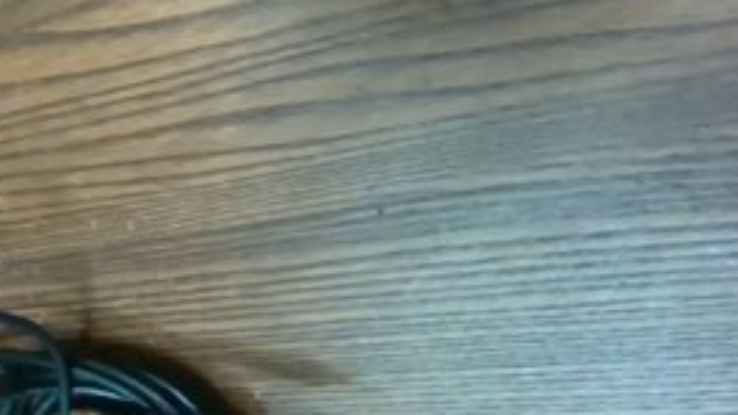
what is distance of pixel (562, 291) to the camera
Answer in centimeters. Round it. 26 cm.
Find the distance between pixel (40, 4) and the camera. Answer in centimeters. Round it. 25 cm.
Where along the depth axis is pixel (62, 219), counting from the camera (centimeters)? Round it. 28 cm.
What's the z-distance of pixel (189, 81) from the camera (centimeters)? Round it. 25 cm.
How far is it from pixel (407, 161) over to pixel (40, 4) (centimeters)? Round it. 12 cm.
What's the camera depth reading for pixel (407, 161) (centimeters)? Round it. 25 cm.
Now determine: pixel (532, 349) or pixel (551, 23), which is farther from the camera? Pixel (532, 349).
